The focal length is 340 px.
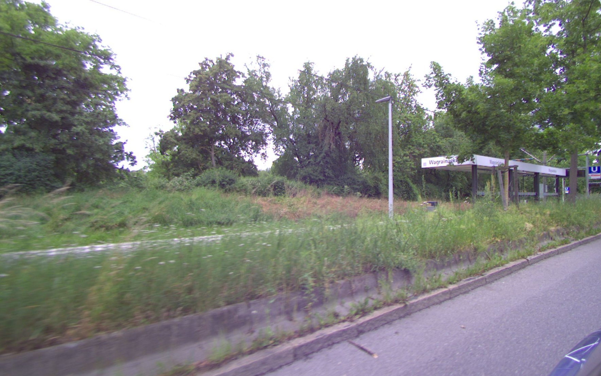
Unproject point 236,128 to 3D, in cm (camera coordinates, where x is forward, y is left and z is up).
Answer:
(3220, 612, 541)

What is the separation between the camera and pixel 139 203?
17256 mm

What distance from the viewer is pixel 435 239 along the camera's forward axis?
6.00 m

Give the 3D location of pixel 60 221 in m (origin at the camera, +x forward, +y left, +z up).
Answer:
(14.17, 9.99, -1.34)

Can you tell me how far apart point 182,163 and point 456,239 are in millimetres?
24065

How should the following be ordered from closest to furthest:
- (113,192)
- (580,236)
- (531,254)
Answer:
(531,254), (580,236), (113,192)

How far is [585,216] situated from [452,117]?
215 inches

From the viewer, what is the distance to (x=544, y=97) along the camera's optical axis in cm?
1050

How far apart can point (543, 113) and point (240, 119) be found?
25006 mm

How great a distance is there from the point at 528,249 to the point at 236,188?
1796 cm

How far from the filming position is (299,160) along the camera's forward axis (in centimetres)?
2875

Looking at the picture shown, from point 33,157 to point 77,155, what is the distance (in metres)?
2.20

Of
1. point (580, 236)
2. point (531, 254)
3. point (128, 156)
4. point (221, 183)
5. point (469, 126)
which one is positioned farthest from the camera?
point (221, 183)

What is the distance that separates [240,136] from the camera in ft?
105

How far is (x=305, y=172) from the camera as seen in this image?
27.6 m

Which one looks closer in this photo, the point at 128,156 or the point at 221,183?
the point at 128,156

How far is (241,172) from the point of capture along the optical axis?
92.2 ft

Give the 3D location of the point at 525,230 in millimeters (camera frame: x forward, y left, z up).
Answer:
(8021, -5406, -980)

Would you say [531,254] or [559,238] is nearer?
[531,254]

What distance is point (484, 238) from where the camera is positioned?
6.61 m

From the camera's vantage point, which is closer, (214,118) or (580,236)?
(580,236)

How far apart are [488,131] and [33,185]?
829 inches

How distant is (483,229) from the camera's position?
22.7ft
